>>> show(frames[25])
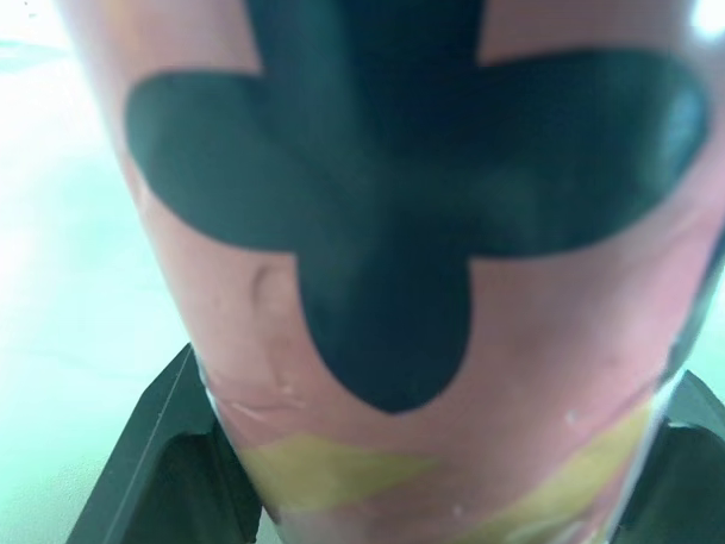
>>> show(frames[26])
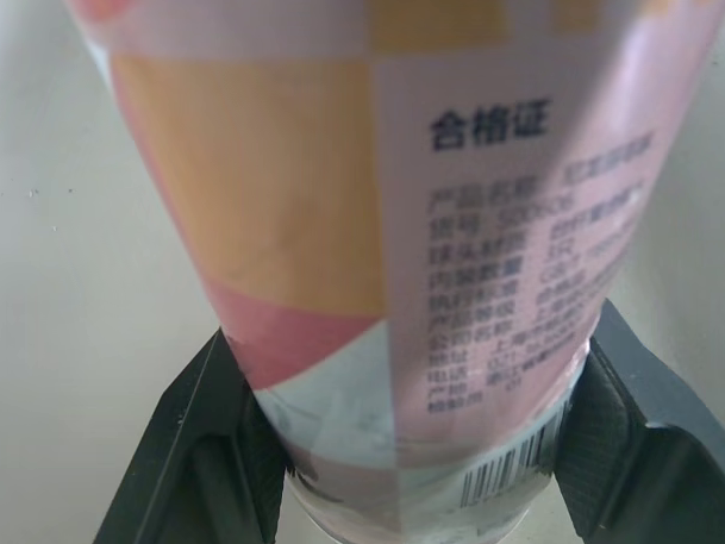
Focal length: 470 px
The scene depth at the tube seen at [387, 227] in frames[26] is 5 centimeters.
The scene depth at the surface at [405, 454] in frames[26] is 6 centimeters.
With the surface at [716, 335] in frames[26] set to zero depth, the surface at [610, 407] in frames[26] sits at -5 centimeters.
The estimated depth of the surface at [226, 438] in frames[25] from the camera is 6 centimeters.
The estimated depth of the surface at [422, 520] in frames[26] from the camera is 6 centimeters.
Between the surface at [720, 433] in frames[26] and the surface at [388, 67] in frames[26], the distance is 6 centimeters.
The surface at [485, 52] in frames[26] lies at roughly 4 centimeters from the camera.
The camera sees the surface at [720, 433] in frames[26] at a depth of 5 centimeters.
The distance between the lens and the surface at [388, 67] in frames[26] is 4 centimeters.
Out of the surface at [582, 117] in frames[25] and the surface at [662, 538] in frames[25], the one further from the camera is the surface at [662, 538] in frames[25].
